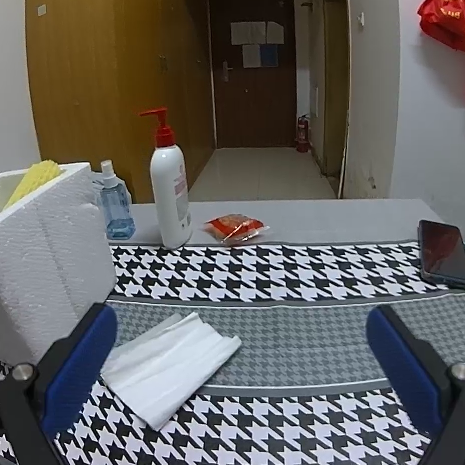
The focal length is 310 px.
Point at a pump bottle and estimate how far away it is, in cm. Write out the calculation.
Pixel: (170, 193)
Edges: (150, 181), (186, 175)
Apparent size = sqrt((186 - 150)^2 + (181 - 175)^2) = 36 px
Actual size ≈ 5.1 cm
Distance from the camera = focal length * actual size / apparent size = 310 * 5.1 / 36 = 43.9 cm
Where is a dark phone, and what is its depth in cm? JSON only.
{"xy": [444, 253], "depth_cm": 36.9}
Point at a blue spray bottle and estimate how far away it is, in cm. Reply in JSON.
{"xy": [115, 205], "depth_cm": 46.2}
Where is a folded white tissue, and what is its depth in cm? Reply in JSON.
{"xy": [170, 361], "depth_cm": 25.8}
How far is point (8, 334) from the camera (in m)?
0.200
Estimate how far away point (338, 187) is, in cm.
254.9
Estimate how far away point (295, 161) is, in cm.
337.9
